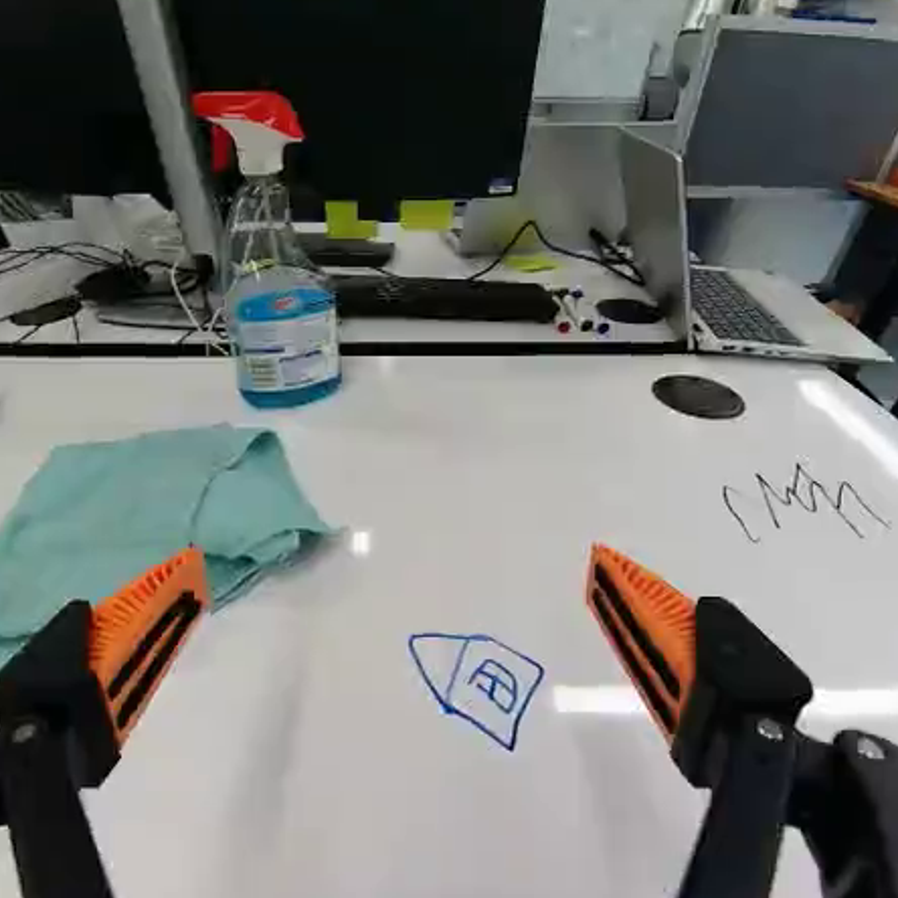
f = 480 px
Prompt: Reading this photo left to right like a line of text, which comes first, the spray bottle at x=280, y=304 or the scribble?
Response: the spray bottle

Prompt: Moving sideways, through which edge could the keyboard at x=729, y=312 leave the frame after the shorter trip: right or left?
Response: right

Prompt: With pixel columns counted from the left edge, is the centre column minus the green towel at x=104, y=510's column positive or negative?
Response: positive

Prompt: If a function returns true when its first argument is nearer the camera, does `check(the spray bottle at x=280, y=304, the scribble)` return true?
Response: no

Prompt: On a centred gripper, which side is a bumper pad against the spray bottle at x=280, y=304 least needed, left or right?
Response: right

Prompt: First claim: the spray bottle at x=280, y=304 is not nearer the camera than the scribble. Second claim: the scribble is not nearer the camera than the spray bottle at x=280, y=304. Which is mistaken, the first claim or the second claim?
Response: the second claim

